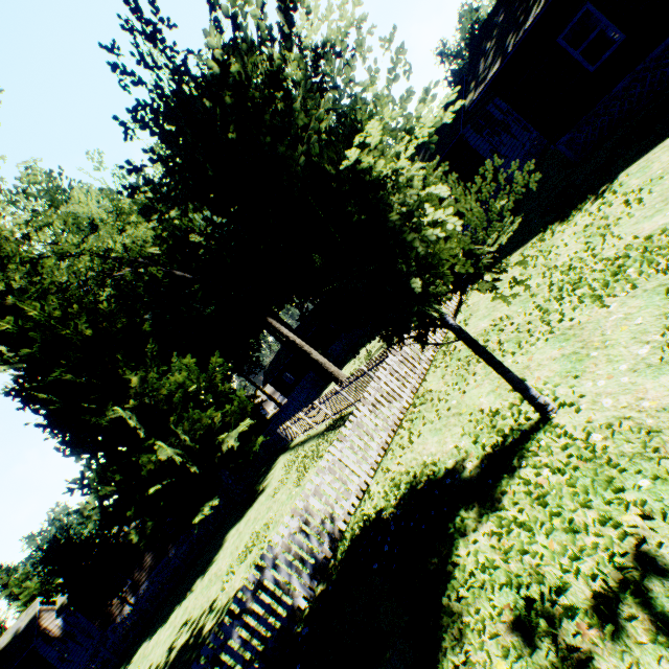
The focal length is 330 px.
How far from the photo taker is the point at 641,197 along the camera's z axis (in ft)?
22.7

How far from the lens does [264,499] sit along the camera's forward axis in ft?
55.4

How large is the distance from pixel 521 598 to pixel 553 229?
973cm

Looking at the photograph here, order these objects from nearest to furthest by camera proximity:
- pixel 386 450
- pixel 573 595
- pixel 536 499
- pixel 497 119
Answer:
pixel 573 595 → pixel 536 499 → pixel 386 450 → pixel 497 119

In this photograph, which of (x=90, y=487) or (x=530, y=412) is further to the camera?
(x=90, y=487)

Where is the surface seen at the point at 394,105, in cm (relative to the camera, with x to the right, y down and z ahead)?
(46, -174, 254)

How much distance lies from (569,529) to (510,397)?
8.84 feet

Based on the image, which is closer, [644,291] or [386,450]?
[644,291]

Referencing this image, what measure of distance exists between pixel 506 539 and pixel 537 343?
3717mm

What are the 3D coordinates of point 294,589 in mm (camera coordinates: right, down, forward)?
(-893, 5648, 7422)

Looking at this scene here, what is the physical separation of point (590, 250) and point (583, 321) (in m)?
2.42

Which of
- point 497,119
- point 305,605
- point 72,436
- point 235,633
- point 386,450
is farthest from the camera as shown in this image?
point 497,119

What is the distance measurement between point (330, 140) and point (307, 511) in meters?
6.92

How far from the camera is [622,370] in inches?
167

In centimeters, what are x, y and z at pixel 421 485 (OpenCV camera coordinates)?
(160, 278, 615)

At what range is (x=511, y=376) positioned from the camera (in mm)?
4645

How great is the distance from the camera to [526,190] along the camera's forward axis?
16812 millimetres

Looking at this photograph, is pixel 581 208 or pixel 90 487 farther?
pixel 90 487

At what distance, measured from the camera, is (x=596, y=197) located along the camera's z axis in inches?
349

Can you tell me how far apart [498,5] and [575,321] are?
16315mm

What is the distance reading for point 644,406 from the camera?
366cm

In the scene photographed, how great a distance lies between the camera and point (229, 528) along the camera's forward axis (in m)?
19.4

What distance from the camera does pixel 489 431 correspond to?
18.1 ft
